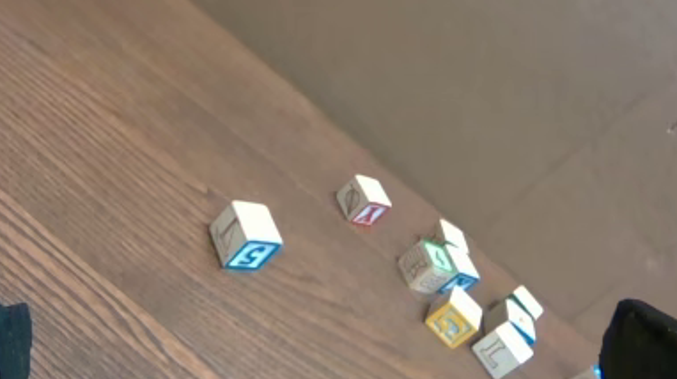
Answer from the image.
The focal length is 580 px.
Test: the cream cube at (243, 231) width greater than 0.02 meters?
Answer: yes
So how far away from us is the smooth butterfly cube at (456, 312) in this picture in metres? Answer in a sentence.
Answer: The camera is separated from the smooth butterfly cube at (456, 312) by 0.444 meters.
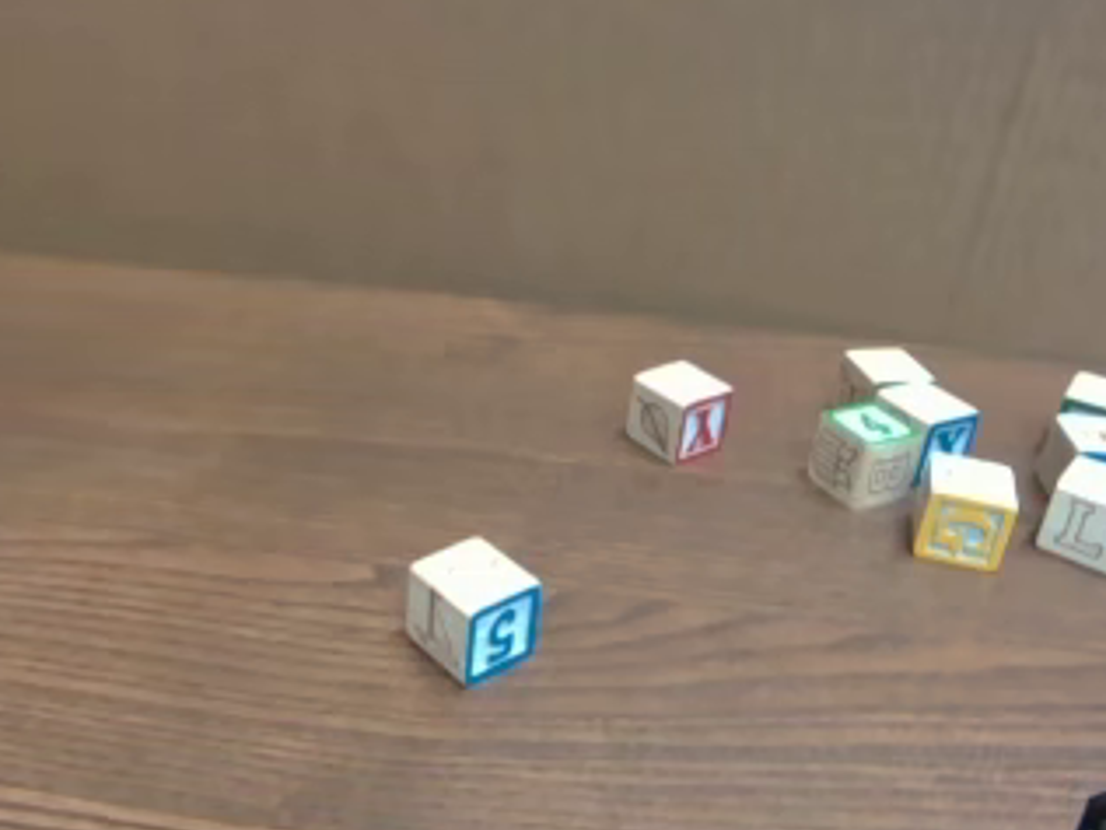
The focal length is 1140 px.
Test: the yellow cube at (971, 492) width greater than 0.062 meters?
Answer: no
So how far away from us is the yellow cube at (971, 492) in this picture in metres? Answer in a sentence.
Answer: The camera is separated from the yellow cube at (971, 492) by 0.415 meters.
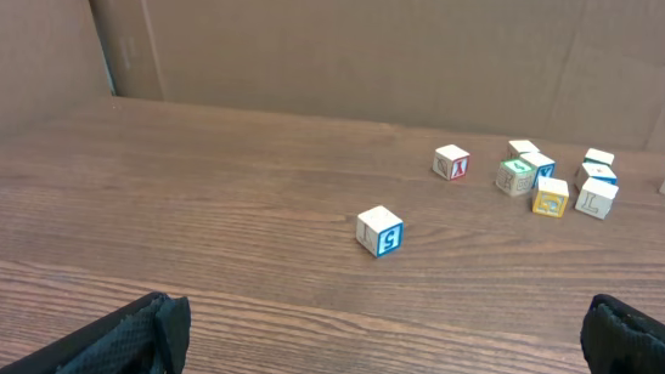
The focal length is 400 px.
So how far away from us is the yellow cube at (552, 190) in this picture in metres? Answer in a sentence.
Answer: The camera is separated from the yellow cube at (552, 190) by 0.415 meters.
